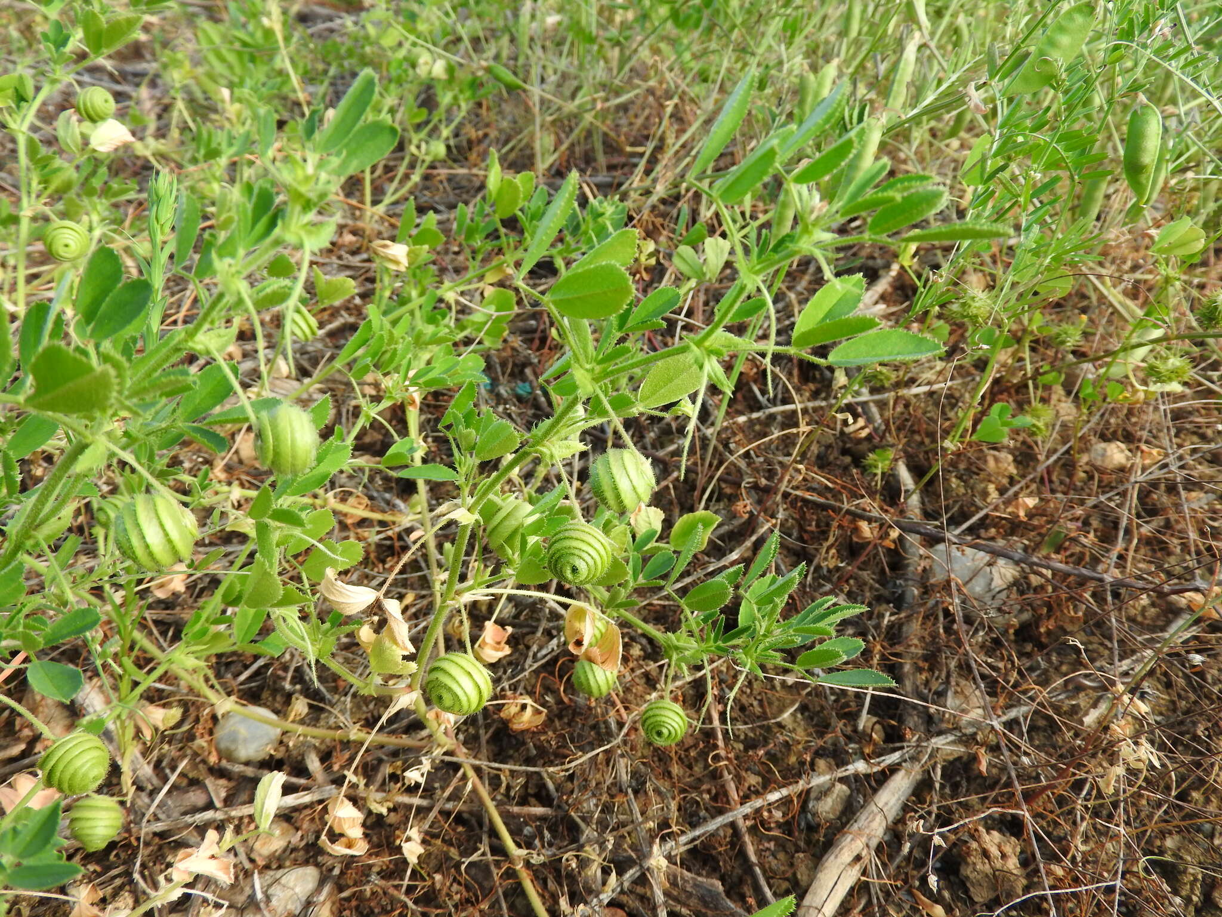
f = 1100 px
> hey which is further back, the small rock located at (x=974, y=572) or the vetch pod located at (x=1141, y=148)
small rock
> The vetch pod located at (x=1141, y=148) — real length in centimetres?
2.1
> How long does the green oval leaf located at (x=882, y=347) measure from end to end in centimetres?
1.8
> Any idea how wide the vetch pod located at (x=1141, y=148) is in centimetres?
0.8
> how far apart the small rock located at (x=974, y=572) and the vetch pod located at (x=1141, y=148)
Report lengths in centimetres.
12.1
> Before I do anything, I need to know how wide the coiled seed pod located at (x=154, y=531) is. Report lengths in centimetres.
1.3
